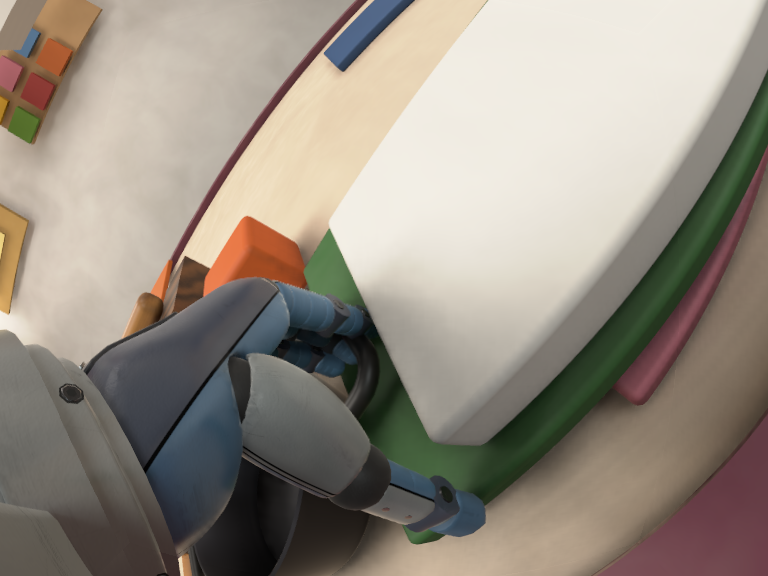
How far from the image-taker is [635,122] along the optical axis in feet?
0.265

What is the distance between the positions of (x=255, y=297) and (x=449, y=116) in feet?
0.372

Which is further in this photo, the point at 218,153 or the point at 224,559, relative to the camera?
the point at 218,153

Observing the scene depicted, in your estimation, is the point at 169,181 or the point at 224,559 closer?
the point at 224,559

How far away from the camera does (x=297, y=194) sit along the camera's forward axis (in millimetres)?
475

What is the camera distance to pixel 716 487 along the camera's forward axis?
62 mm

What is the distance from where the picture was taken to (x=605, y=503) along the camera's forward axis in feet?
0.335

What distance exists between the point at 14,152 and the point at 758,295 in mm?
2971

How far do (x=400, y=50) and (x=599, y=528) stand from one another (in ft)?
1.830

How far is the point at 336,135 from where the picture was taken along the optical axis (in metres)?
0.471

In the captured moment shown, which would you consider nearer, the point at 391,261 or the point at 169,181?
the point at 391,261

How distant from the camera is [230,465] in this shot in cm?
6.3

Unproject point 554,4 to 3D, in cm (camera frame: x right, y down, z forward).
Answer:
(7.4, -12.2, 11.8)

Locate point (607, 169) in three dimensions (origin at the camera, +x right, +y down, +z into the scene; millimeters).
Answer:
(60, -32, 85)

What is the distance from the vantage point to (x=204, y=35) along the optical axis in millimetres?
1646

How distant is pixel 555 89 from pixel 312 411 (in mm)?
124

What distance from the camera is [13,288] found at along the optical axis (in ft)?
5.896

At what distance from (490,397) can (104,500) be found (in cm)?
9.2

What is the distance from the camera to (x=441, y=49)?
362 millimetres

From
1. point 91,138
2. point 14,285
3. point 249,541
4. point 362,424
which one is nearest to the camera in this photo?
point 362,424

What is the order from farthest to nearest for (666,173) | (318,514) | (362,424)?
(362,424)
(318,514)
(666,173)

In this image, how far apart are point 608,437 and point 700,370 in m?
0.042

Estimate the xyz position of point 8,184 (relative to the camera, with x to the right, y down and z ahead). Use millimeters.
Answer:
(-2475, -682, 1525)
